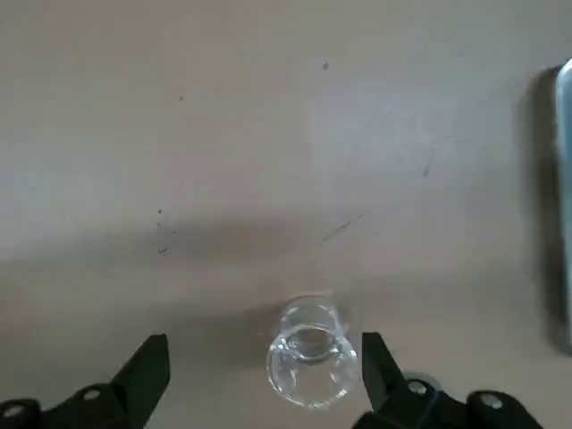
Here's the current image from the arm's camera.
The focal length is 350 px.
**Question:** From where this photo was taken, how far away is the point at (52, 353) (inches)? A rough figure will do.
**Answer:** about 10 in

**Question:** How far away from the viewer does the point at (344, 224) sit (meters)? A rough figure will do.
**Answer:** about 0.24 m

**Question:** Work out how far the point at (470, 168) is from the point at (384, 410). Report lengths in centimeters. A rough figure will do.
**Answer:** about 20 cm

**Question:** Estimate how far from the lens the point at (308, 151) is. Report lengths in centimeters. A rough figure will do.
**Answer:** about 24 cm

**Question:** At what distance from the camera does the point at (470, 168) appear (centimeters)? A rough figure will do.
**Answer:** about 24 cm

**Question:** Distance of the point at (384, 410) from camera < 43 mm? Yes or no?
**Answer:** no

